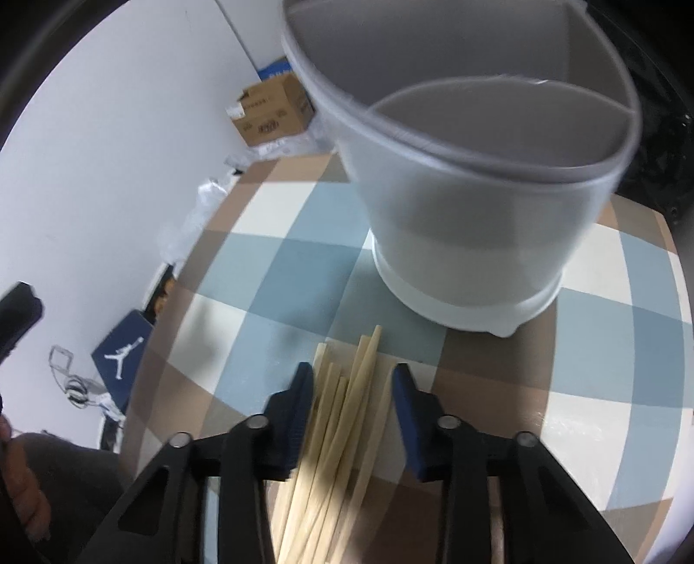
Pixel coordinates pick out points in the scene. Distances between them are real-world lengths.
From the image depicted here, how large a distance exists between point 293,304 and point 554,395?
0.498ft

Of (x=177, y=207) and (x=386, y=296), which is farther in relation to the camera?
(x=177, y=207)

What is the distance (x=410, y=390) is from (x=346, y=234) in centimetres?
11.0

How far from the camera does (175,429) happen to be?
0.447 ft

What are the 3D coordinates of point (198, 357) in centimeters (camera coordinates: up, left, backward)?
(-3.8, 10.6, -15.6)

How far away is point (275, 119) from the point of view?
0.77 m

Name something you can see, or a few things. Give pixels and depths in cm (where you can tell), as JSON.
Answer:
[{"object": "checked tablecloth", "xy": [261, 268], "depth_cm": 17.5}, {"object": "translucent white utensil holder", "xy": [473, 183]}]

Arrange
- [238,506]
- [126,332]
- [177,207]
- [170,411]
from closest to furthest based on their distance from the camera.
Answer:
[238,506] < [170,411] < [126,332] < [177,207]

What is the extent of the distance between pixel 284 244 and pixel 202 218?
0.72 metres

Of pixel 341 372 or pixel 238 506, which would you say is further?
pixel 341 372

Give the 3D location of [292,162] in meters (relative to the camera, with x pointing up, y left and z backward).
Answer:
(0.133, 0.059, -0.226)

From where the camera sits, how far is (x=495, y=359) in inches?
4.51

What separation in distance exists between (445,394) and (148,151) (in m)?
1.02

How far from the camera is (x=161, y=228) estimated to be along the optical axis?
74.2 cm

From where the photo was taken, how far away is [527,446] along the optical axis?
6.0 cm

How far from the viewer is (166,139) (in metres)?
0.62

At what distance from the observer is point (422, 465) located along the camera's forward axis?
0.07 meters

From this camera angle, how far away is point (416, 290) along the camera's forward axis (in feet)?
0.37
